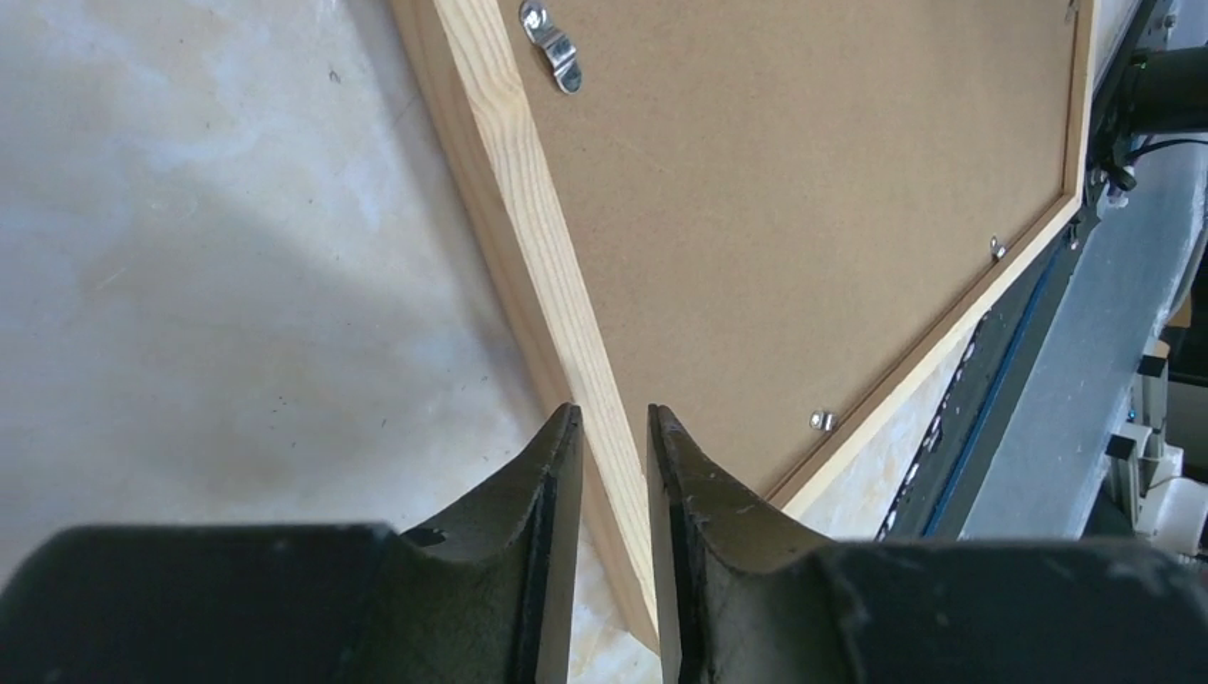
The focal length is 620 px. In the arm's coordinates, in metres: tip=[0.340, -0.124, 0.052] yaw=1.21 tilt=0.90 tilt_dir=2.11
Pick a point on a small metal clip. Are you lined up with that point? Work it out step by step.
Small metal clip: at (547, 36)
Going straight down, the gripper lands at: (550, 394)
Gap right in the image ~ 0.001 m
Gap up in the image ~ 0.092 m
Image right, in the arm's axes = (cos(yaw), sin(yaw)) = (cos(1.21), sin(1.21)) = (0.353, 0.936)
Image up, in the arm's axes = (-sin(yaw), cos(yaw)) = (-0.936, 0.353)
Move = gap right * image right + gap up * image up = 0.001 * (0.353, 0.936) + 0.092 * (-0.936, 0.353) = (-0.086, 0.033) m
New position = tip + move = (0.340, -0.124) + (-0.086, 0.033) = (0.254, -0.091) m
Distance to move = sqrt((-0.086)**2 + 0.033**2) = 0.092 m
Lined up (within 0.02 m)? 0.092 >= 0.02, so no
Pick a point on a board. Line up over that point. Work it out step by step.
Board: at (740, 210)
Going straight down, the gripper lands at: (550, 394)
Gap right in the image ~ 0.080 m
Gap up in the image ~ 0.051 m
Image right, in the arm's axes = (cos(yaw), sin(yaw)) = (cos(1.21), sin(1.21)) = (0.353, 0.936)
Image up, in the arm's axes = (-sin(yaw), cos(yaw)) = (-0.936, 0.353)
Move = gap right * image right + gap up * image up = 0.080 * (0.353, 0.936) + 0.051 * (-0.936, 0.353) = (-0.019, 0.093) m
New position = tip + move = (0.340, -0.124) + (-0.019, 0.093) = (0.321, -0.031) m
Distance to move = sqrt((-0.019)**2 + 0.093**2) = 0.095 m
Lined up before moving (within 0.02 m)? 0.095 >= 0.02, so no
